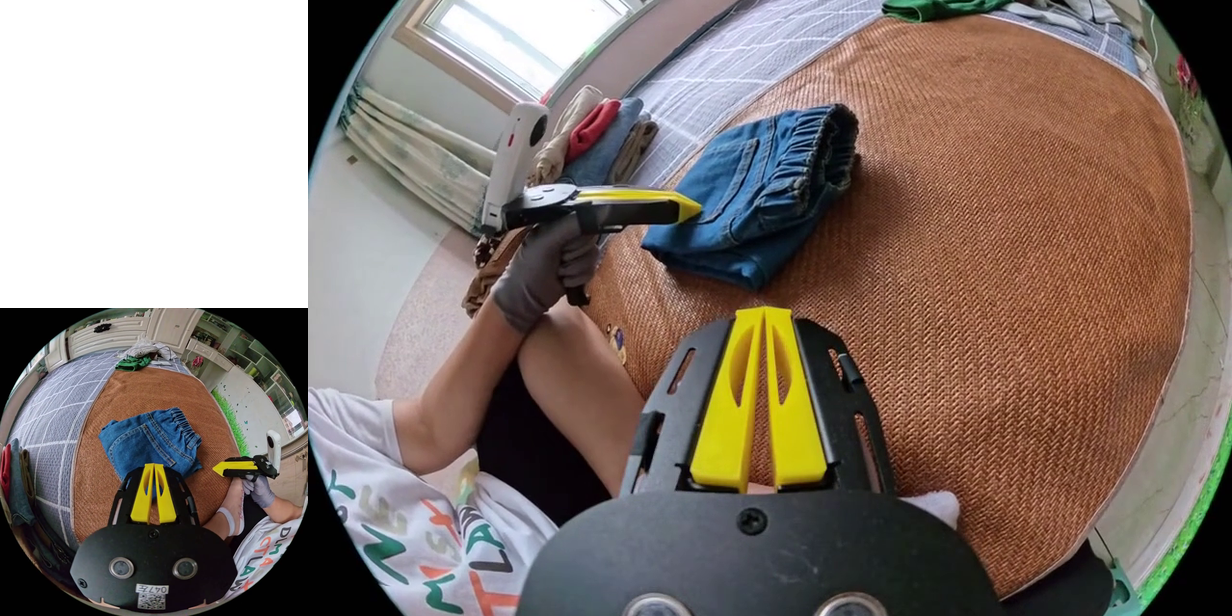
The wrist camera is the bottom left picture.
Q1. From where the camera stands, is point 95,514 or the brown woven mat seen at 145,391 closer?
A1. Point 95,514

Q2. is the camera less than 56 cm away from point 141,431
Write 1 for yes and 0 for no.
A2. 1

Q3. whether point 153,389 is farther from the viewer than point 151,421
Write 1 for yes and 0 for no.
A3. 1

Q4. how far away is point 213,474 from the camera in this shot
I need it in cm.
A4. 38.7 cm

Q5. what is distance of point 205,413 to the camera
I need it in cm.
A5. 52.3 cm

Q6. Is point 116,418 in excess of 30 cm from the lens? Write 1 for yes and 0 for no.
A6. 1

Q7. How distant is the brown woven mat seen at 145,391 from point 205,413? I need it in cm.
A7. 44.8 cm

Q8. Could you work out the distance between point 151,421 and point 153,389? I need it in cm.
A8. 39.1 cm

